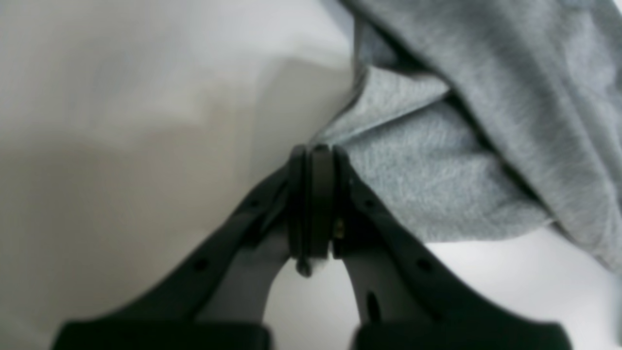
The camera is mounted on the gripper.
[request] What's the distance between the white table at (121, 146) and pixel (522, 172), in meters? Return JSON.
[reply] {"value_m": 0.224}
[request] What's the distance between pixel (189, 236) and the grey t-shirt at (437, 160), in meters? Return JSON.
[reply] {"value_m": 0.139}
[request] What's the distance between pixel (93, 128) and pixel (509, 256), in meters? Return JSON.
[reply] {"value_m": 0.239}
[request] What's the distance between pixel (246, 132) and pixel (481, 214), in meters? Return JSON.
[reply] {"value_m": 0.150}
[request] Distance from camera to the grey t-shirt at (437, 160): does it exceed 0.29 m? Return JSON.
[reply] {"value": false}
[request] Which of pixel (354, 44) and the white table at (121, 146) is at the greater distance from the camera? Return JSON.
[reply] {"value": "pixel (354, 44)"}
